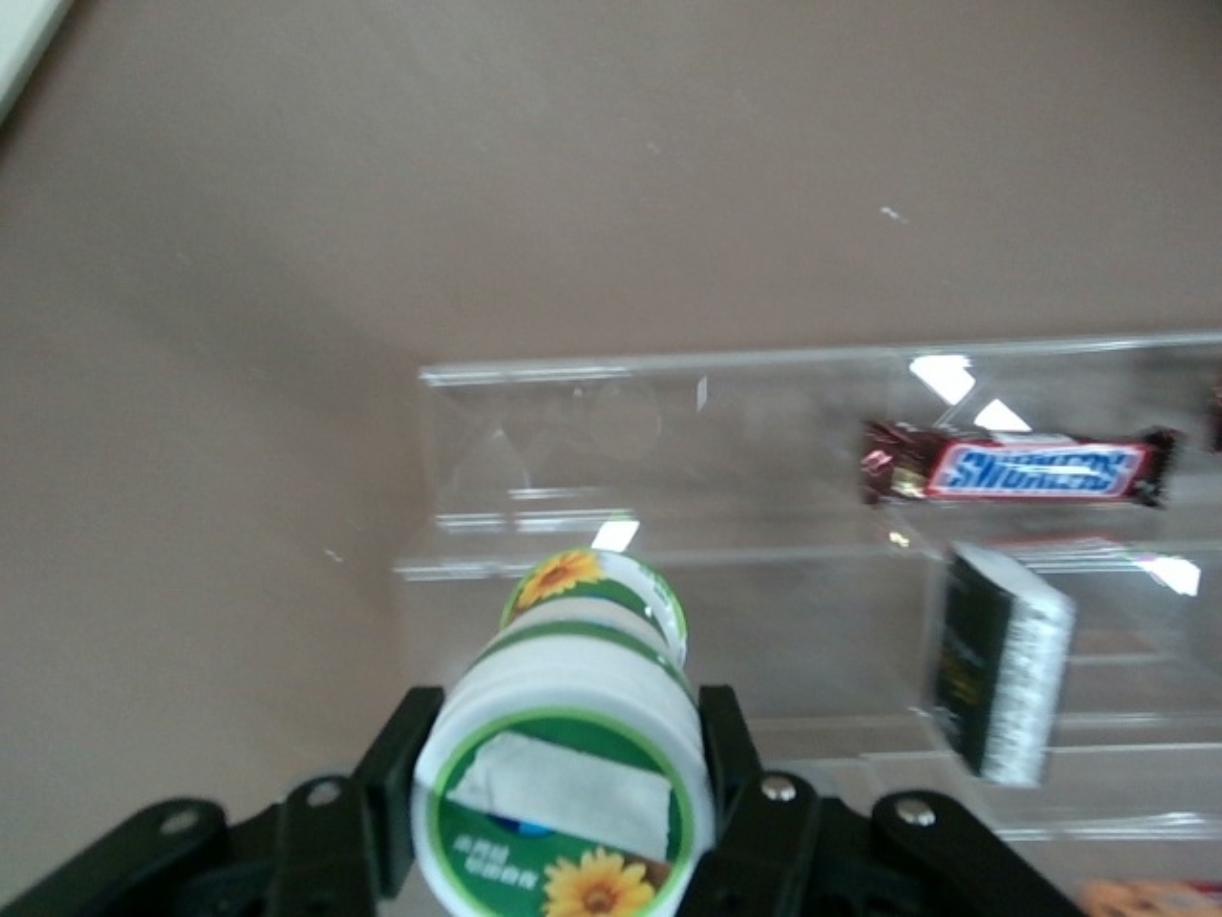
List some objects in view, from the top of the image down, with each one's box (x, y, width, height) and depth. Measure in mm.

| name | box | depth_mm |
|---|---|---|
| clear plastic tray | [397, 334, 825, 556] | 392 |
| snickers candy bar | [861, 422, 317, 84] | 348 |

